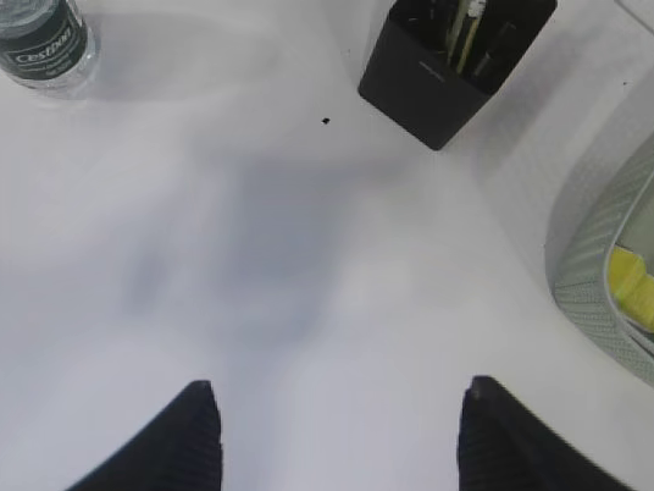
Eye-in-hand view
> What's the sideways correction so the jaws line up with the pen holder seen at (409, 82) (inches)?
It comes to 2.0 in to the right.
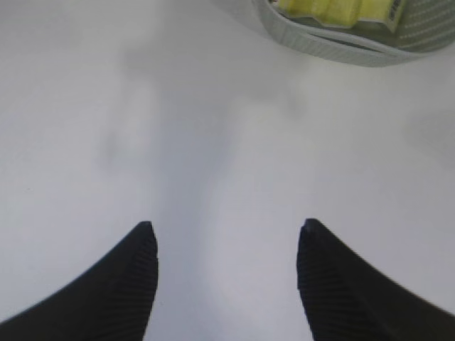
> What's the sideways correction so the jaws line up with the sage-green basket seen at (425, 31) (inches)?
It comes to 7.1 in to the right.
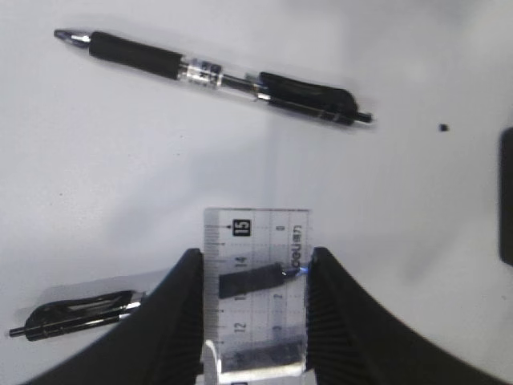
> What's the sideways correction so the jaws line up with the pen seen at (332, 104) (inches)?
It comes to 1.5 in to the right.
